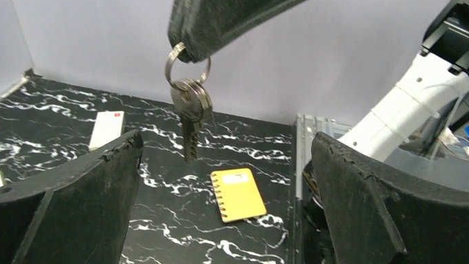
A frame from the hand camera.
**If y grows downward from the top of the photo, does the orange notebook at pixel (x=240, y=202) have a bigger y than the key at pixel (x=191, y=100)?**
yes

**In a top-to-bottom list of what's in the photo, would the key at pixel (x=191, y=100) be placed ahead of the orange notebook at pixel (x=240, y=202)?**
yes

